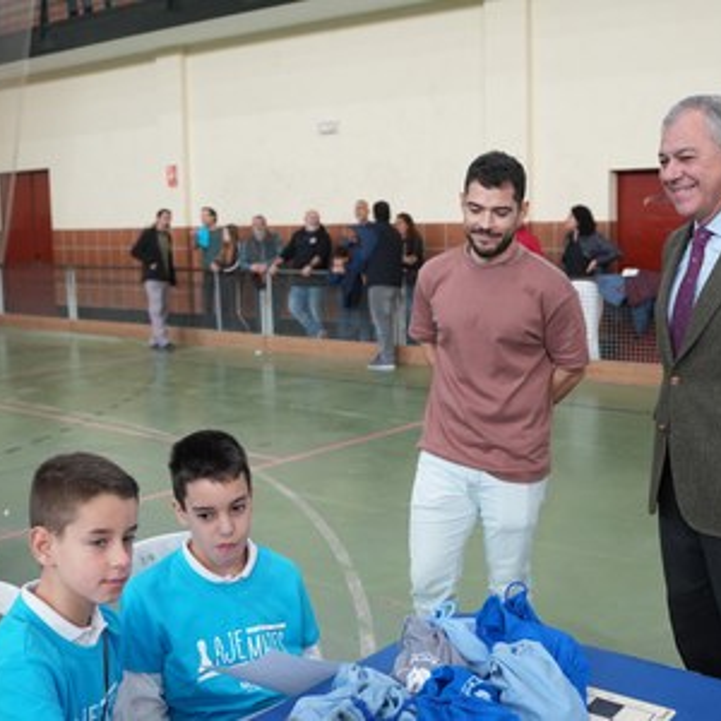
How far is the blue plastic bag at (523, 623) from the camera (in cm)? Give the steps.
Opposite edges: (488, 596), (584, 701)
Real size ≈ 25.8 cm
Apparent size = √((584 - 488)² + (701 - 596)²) = 142 px
Focal length ≈ 1030 px
Depth = focal length · real size / apparent size = 1030 · 25.8 / 142 = 187.1 cm
